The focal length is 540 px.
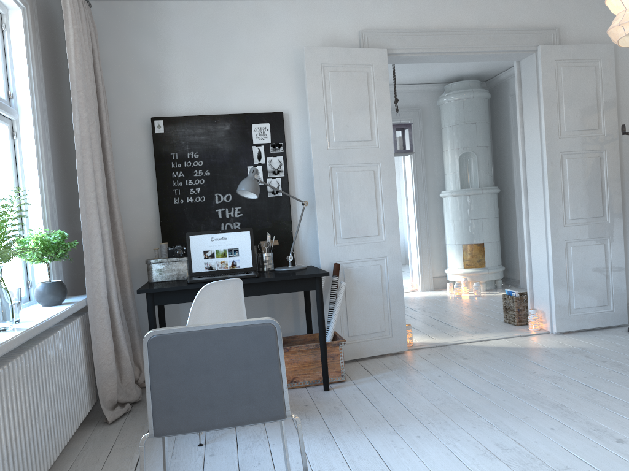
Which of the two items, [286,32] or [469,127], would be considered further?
[469,127]

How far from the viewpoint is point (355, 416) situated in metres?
2.99

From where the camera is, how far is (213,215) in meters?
3.97

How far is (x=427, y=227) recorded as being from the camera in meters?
7.45

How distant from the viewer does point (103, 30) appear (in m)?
3.85

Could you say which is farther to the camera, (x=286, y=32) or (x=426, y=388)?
(x=286, y=32)

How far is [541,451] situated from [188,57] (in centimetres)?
335

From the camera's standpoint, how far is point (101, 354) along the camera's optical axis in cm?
315

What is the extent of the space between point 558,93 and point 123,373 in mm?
3876

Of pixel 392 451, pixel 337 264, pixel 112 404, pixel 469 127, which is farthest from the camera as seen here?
pixel 469 127

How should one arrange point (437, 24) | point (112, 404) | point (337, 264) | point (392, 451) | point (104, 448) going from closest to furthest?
point (392, 451) → point (104, 448) → point (112, 404) → point (337, 264) → point (437, 24)

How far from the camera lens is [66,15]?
298cm

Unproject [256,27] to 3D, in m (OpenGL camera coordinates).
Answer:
(-0.43, 1.62, -4.04)

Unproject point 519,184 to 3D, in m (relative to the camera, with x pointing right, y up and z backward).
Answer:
(2.62, 0.77, -6.93)

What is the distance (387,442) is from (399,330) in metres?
1.66

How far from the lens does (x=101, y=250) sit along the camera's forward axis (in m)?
3.15

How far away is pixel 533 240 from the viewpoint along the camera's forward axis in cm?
468

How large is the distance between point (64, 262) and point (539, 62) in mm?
3832

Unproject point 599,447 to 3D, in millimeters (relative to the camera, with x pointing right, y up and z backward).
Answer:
(1255, -889, -2395)

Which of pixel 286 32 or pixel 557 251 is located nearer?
pixel 286 32

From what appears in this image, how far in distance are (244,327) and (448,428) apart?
1509 mm

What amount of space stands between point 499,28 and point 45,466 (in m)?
4.24

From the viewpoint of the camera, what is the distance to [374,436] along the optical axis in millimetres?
2696
